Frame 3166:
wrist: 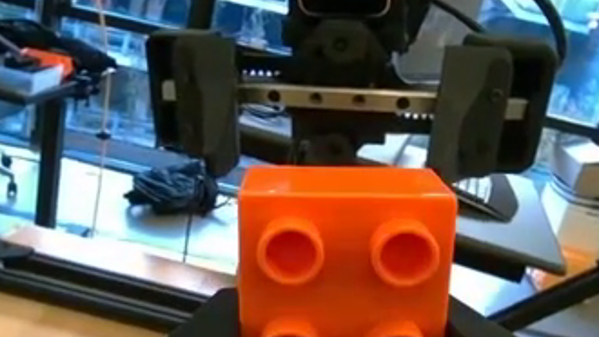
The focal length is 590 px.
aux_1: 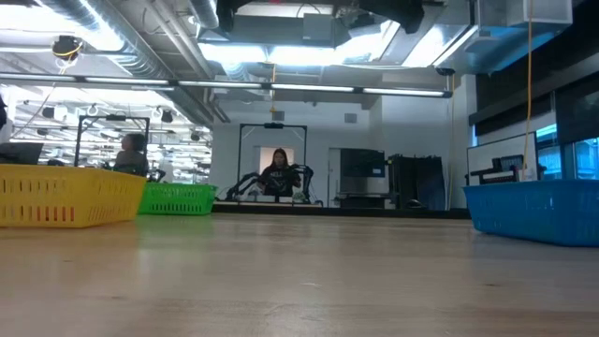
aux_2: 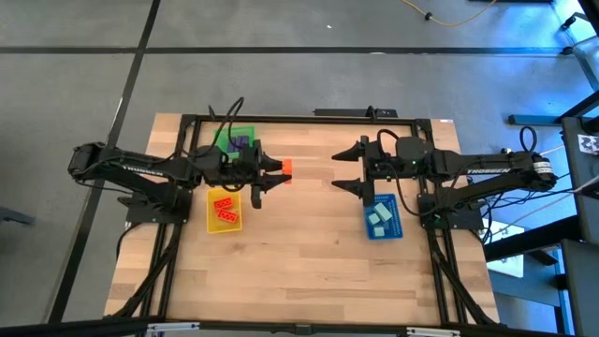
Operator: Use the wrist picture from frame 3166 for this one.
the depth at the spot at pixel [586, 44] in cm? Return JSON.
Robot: {"estimate_cm": 330.9}
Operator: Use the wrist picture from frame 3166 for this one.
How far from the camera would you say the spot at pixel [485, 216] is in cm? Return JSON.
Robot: {"estimate_cm": 111.4}
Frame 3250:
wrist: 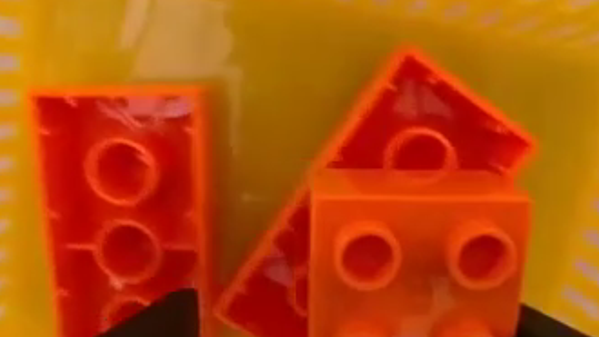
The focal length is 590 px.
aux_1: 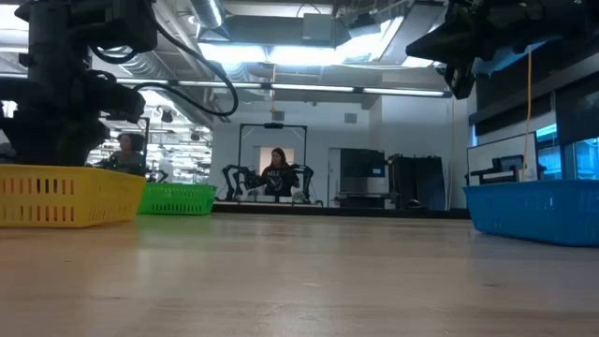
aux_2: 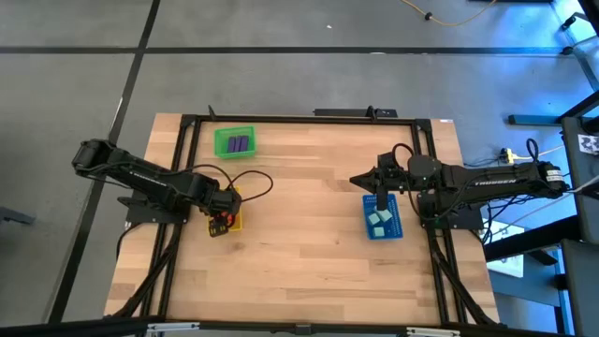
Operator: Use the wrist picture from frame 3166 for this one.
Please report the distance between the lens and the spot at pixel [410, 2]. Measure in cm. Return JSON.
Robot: {"estimate_cm": 29.9}
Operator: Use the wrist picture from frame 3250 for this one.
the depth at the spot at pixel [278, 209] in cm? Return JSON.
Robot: {"estimate_cm": 13.7}
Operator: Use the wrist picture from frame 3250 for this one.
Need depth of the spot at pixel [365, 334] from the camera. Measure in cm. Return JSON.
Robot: {"estimate_cm": 7.9}
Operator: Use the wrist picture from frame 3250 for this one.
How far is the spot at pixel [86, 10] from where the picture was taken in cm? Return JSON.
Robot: {"estimate_cm": 13.0}
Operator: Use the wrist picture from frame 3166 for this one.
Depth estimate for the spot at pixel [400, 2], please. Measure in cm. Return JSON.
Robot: {"estimate_cm": 29.2}
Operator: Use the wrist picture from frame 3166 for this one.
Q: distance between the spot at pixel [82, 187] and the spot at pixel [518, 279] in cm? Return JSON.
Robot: {"estimate_cm": 246.4}
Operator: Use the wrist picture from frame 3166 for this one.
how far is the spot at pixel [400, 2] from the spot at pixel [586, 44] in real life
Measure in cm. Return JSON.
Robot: {"estimate_cm": 343.5}
